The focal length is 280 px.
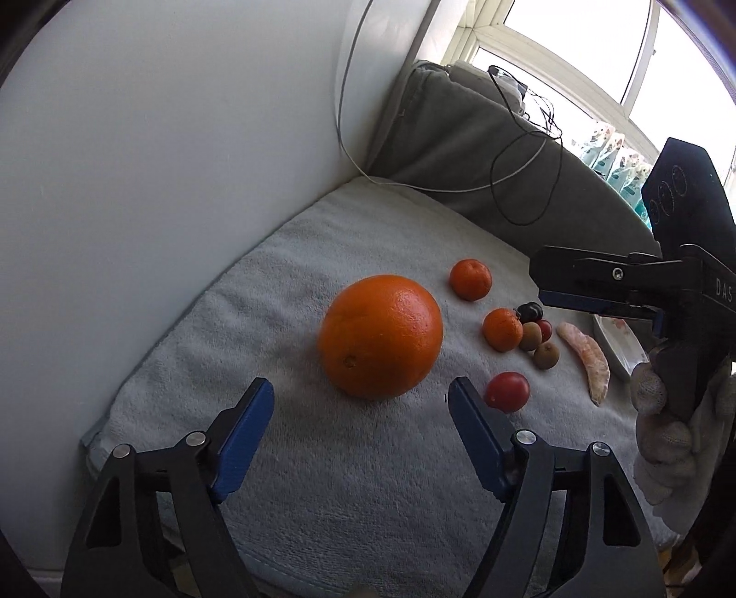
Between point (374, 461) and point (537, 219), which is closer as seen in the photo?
point (374, 461)

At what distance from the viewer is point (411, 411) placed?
6.04 inches

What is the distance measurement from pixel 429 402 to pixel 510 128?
390 millimetres

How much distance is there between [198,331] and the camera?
147 millimetres

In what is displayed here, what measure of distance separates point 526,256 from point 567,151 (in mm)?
191

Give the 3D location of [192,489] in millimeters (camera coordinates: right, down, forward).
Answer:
(-41, 44, 49)

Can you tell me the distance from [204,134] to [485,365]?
9.22 inches

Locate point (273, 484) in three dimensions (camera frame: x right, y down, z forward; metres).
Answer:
(-0.040, 0.080, 0.104)

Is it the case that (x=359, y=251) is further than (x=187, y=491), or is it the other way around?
(x=359, y=251)

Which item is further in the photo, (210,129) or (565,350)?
(565,350)

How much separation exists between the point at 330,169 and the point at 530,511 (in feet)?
1.087

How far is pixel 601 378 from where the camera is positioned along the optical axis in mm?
223

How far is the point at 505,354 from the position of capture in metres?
0.219

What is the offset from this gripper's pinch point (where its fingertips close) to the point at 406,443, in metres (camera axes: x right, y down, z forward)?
(0.024, 0.039, 0.008)

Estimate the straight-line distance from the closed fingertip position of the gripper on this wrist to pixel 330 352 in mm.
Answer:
20

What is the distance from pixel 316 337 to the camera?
17.0 centimetres

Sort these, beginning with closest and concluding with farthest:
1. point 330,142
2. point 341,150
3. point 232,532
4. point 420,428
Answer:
point 232,532 < point 420,428 < point 330,142 < point 341,150

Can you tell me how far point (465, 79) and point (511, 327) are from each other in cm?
38.0

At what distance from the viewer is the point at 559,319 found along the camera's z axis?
0.993 feet

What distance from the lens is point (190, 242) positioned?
13.8 cm

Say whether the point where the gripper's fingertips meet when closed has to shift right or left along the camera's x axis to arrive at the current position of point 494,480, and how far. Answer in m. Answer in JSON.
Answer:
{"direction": "right", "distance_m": 0.037}

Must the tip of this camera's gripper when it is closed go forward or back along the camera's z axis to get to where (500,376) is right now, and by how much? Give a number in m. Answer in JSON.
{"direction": "forward", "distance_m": 0.039}

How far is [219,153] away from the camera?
0.403 ft

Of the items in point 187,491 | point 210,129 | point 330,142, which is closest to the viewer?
point 187,491

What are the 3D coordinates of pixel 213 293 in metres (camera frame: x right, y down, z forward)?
(-0.099, -0.009, 0.170)

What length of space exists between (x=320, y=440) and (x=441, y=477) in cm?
6.8

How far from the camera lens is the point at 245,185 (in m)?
0.165
